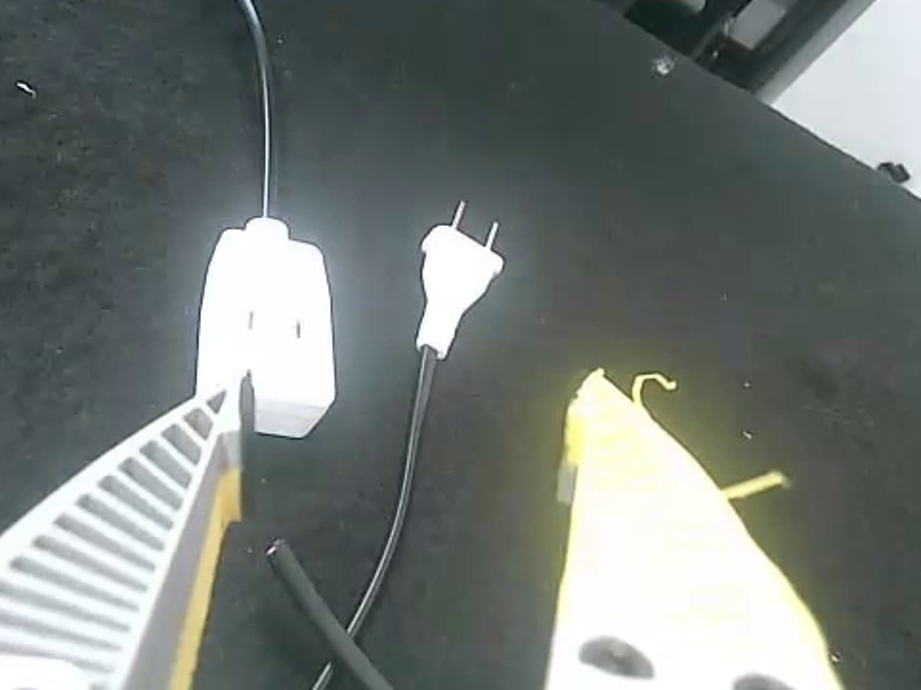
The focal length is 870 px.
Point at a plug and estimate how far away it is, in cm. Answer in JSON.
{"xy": [461, 266], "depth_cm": 26.1}
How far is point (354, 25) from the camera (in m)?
0.330
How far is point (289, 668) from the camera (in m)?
0.182
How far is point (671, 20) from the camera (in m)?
0.657
